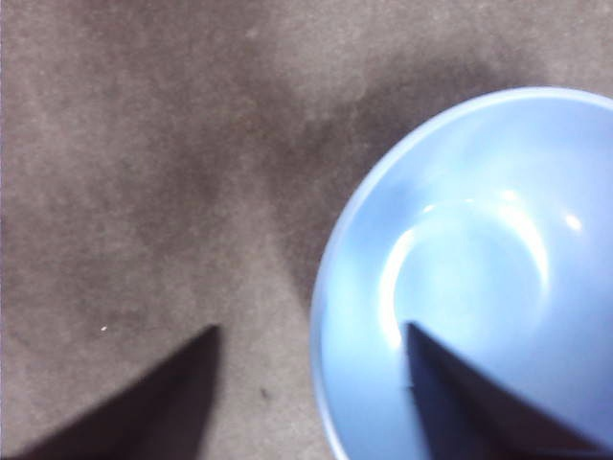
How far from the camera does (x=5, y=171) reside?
152 millimetres

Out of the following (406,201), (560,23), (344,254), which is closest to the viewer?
(344,254)

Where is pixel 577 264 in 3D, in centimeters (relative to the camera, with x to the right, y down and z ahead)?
(9.8, 1.3, 16.4)

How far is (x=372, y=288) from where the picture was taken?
15.6 centimetres

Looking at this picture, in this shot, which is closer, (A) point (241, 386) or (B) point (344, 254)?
(B) point (344, 254)

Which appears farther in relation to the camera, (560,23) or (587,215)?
(560,23)

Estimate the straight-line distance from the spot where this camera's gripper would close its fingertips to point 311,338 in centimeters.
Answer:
0.9

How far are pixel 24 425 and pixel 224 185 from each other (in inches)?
4.38

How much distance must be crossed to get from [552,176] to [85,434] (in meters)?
0.15

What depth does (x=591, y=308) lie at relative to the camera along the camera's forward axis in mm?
163

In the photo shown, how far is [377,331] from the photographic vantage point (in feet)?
0.52

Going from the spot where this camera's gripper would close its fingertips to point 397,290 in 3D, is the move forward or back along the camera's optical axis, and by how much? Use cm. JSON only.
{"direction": "forward", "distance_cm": 3.9}

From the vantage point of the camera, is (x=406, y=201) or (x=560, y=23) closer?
(x=406, y=201)

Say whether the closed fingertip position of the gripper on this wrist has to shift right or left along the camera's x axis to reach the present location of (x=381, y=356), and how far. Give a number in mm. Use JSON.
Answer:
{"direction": "right", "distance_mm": 23}

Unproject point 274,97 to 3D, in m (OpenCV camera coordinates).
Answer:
(-0.015, -0.050, 0.165)

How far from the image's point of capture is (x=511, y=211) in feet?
0.53

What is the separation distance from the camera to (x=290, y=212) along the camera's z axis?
0.546 ft

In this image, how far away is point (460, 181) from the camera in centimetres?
15.5

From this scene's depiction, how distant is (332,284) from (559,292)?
9.9 centimetres

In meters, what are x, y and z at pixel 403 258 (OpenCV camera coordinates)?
(0.033, 0.010, 0.161)

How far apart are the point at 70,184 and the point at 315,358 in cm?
10.9

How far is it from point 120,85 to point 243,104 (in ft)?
0.14

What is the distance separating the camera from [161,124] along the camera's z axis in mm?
159

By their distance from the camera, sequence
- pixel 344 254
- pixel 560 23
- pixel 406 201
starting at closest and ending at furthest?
pixel 344 254 < pixel 406 201 < pixel 560 23

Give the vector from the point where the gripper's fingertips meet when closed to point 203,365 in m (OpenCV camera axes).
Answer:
(-0.027, 0.002, -0.021)

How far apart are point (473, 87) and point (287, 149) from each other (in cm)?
7.9

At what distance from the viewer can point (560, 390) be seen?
161 mm
